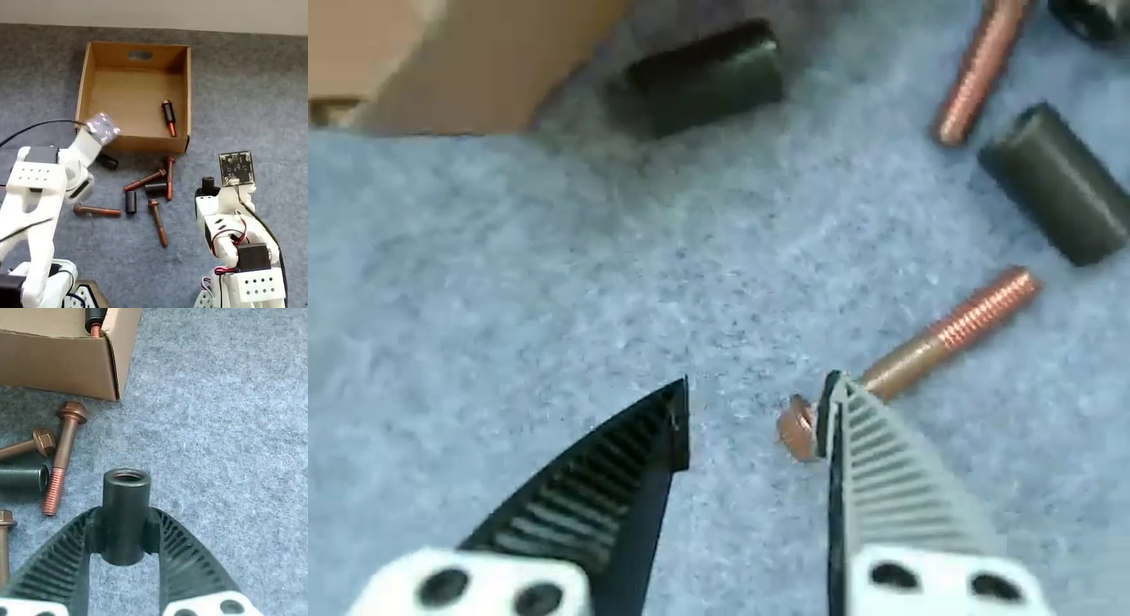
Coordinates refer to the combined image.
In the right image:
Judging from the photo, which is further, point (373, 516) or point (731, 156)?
point (373, 516)

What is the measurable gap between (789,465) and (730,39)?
11.4 cm

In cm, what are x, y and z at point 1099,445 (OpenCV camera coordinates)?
(10.1, 3.7, 15.4)

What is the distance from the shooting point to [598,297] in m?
0.162

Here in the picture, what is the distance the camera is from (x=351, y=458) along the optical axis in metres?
0.191

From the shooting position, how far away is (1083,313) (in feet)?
0.476

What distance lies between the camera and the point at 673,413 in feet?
0.380

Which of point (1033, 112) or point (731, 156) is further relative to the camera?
point (731, 156)

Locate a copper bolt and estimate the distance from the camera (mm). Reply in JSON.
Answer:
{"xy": [924, 345], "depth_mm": 148}

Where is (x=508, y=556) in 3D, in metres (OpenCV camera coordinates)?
(-0.029, 0.034, 0.079)

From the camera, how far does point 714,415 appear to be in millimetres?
168

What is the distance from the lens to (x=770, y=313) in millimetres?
156

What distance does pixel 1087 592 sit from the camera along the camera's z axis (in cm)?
16.7

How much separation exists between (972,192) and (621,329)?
9.7 cm

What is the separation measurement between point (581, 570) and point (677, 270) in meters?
0.091

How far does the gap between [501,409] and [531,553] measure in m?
0.104

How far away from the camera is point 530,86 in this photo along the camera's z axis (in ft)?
0.421

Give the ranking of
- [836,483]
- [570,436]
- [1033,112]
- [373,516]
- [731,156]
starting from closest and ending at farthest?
1. [836,483]
2. [1033,112]
3. [731,156]
4. [570,436]
5. [373,516]
